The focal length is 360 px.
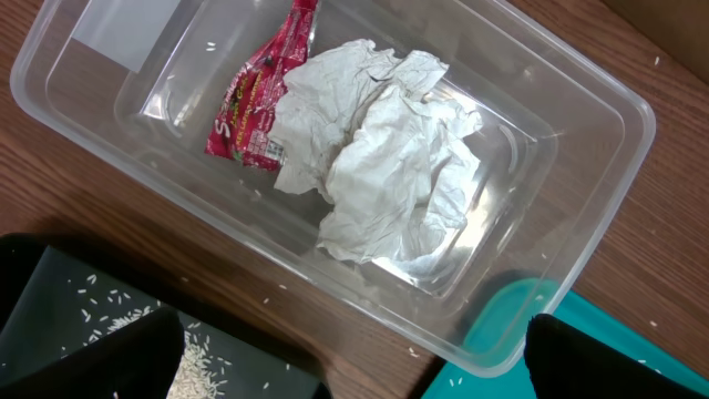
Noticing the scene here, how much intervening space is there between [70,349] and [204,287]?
0.383 feet

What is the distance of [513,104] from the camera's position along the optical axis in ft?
0.95

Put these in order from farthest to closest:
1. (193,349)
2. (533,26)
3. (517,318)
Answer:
1. (193,349)
2. (517,318)
3. (533,26)

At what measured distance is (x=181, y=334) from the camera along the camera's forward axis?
9.6cm

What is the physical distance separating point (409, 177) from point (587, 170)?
119mm

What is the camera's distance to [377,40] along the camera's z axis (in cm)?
28.7

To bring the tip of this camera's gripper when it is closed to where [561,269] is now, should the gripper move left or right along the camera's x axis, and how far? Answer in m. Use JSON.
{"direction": "right", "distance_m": 0.122}

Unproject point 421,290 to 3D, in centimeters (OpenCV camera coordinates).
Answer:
(5.6, 7.7, 30.7)

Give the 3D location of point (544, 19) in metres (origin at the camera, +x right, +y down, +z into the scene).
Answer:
(0.163, -0.157, 0.309)

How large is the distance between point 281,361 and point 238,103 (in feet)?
0.68

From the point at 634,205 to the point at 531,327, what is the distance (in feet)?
1.01

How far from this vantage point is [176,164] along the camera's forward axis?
279 millimetres

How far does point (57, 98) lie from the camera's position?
196 mm

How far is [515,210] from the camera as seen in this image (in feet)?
1.00

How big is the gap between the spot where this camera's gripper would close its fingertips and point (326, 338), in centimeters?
22.7

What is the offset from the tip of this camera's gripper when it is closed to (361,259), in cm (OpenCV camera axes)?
(0.5, 1.0, 17.1)

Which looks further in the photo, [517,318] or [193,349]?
[193,349]

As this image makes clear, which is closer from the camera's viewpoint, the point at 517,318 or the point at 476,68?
the point at 517,318

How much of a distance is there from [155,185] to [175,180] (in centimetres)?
4.4

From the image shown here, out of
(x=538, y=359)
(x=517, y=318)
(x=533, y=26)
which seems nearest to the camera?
(x=538, y=359)

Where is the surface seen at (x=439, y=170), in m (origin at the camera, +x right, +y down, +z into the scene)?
(0.064, -0.024, 0.278)

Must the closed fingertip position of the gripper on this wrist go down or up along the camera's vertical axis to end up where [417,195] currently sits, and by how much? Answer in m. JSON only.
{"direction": "up", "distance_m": 0.038}

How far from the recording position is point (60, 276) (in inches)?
11.20

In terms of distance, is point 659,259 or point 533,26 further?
point 659,259

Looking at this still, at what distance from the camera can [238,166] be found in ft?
0.93

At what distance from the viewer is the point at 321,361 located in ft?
1.00

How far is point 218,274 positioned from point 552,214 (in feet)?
0.89
